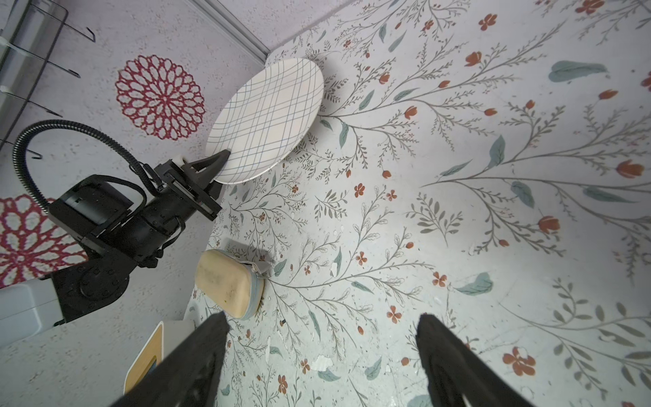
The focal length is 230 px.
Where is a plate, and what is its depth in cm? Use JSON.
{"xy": [265, 119], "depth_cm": 40.5}
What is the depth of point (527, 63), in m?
0.204
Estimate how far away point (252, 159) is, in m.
0.370
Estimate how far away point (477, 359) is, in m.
0.069
